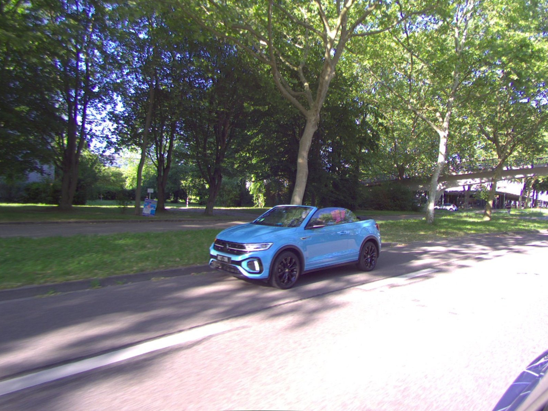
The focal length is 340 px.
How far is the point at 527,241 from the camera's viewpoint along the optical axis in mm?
14536

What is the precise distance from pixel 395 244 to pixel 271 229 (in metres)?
7.90

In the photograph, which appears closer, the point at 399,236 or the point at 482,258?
the point at 482,258

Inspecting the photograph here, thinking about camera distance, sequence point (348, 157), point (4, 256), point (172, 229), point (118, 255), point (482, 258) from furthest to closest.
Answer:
point (348, 157)
point (172, 229)
point (482, 258)
point (118, 255)
point (4, 256)

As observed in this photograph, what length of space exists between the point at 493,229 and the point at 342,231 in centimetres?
1531

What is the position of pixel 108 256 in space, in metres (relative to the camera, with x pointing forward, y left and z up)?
(6.96, 3.44, -1.01)

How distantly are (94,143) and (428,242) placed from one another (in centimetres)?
2180

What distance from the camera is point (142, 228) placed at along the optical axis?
39.7ft

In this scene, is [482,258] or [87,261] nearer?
[87,261]

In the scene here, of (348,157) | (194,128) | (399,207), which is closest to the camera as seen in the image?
(194,128)

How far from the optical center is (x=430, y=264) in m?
8.70

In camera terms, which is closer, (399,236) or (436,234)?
(399,236)

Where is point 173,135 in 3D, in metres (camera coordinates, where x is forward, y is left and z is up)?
(21.05, 6.33, 4.24)

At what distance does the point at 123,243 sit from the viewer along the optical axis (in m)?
8.47

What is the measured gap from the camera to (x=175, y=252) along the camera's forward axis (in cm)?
793

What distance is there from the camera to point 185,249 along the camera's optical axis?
8.43 meters

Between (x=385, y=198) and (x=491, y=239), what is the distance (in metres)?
24.0

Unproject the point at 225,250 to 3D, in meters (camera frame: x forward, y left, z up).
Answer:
(6.33, 0.91, -0.81)

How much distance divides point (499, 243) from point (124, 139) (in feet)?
67.7

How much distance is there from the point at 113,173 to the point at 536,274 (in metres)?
67.9

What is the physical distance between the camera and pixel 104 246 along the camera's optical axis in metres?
8.05

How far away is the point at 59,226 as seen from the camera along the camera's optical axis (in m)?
11.7

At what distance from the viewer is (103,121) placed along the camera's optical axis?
21193 millimetres
